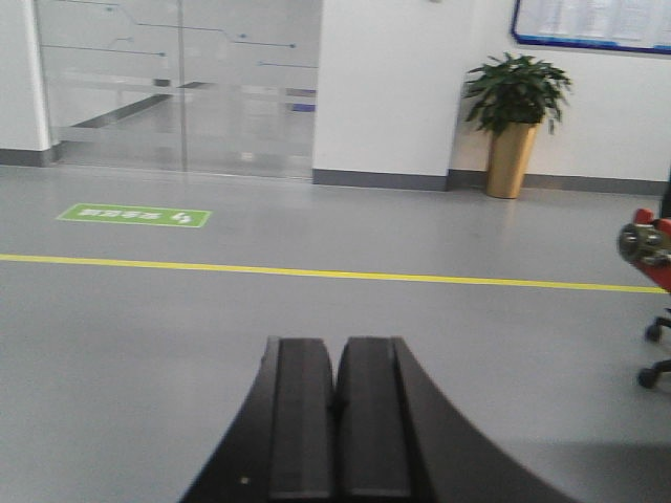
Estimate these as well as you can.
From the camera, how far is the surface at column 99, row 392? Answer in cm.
Approx. 146.1 centimetres
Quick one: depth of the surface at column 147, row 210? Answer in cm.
Approx. 285.0 centimetres
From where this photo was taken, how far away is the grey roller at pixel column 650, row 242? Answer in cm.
Approx. 83.4 centimetres
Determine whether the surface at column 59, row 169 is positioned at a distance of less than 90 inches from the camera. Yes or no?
No
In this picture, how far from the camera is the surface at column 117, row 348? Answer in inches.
Approx. 65.3 inches
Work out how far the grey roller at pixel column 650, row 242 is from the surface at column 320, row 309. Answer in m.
Approx. 1.301 metres
